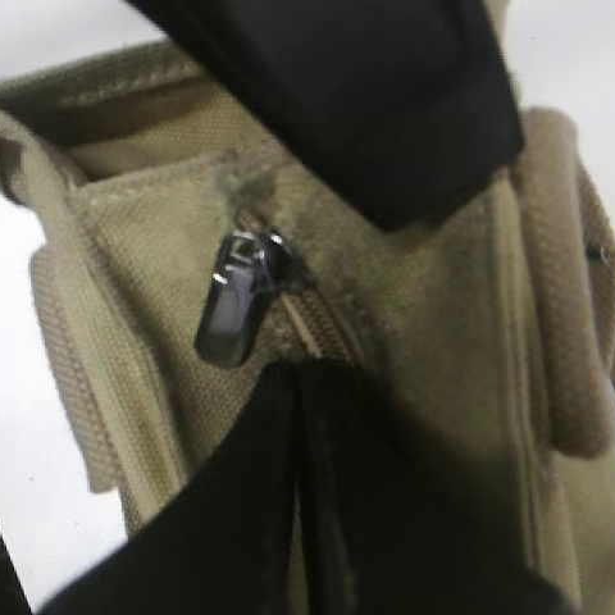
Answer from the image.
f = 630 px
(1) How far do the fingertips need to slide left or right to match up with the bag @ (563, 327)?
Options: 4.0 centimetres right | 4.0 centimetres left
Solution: 4.0 centimetres right
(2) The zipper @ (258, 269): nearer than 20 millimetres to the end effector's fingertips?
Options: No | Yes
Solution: No
